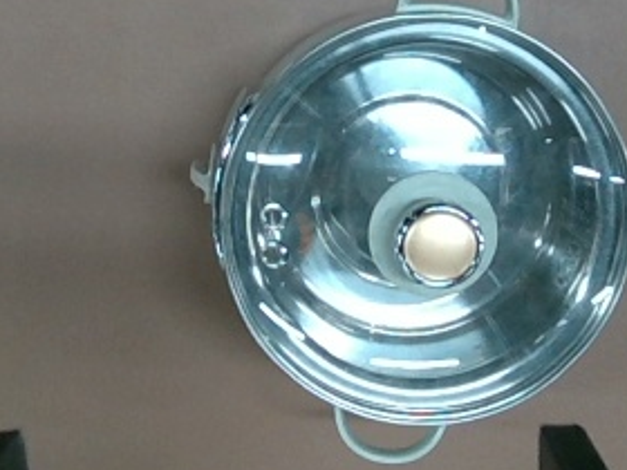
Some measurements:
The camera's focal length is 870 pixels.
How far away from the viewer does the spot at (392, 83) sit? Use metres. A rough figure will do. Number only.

0.56

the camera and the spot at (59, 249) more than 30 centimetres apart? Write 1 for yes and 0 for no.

1

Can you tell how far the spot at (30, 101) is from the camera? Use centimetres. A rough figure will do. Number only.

62

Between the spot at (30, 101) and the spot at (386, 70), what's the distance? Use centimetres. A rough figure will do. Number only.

26

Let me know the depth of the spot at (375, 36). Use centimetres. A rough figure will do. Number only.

49

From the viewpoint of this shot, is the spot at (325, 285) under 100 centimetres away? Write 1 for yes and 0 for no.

1

